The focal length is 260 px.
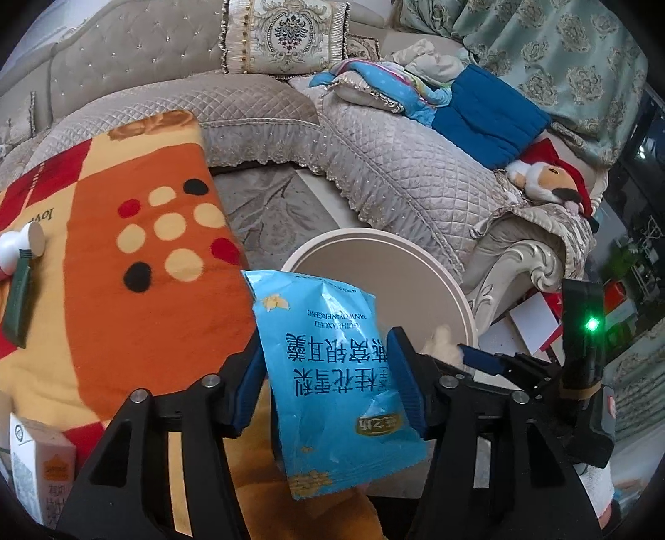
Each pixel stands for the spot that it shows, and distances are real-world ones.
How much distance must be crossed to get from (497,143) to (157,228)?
3.347 feet

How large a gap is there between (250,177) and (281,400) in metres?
1.099

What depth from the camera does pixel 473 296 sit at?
0.591 m

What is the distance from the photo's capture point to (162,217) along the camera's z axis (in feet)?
0.661

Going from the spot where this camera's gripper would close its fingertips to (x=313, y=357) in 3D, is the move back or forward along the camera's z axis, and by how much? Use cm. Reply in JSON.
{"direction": "back", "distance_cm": 3.0}

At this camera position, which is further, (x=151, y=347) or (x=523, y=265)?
(x=523, y=265)

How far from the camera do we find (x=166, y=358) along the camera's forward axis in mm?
136

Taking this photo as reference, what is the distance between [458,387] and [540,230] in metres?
0.521

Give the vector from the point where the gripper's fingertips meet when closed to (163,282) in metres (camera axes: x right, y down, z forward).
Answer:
(-0.126, -0.027, 0.036)

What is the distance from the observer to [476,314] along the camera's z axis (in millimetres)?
578

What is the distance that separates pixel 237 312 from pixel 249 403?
0.342 ft

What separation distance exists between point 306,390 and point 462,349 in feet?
0.571

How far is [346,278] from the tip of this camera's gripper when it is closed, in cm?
26.9

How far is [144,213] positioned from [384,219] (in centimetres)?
68.7

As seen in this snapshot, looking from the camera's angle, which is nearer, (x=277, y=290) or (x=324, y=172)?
(x=277, y=290)

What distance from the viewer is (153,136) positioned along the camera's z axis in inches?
11.34

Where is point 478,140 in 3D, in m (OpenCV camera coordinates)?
(0.548, -0.484, 0.735)

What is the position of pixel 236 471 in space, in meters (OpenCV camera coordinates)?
(-0.053, 0.115, 0.107)

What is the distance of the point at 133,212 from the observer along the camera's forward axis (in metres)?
0.198

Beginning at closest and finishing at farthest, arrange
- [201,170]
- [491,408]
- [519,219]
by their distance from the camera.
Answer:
[491,408] < [201,170] < [519,219]

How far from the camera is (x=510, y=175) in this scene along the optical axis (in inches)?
27.51

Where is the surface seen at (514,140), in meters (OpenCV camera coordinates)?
(0.680, -0.480, 0.662)

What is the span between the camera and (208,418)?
0.058 m

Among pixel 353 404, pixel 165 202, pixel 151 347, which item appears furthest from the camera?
pixel 165 202

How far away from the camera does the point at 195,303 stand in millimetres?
164

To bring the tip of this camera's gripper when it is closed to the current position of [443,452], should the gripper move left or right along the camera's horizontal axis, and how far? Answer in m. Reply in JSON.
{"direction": "right", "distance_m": 0.029}

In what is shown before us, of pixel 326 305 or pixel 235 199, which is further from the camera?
pixel 235 199
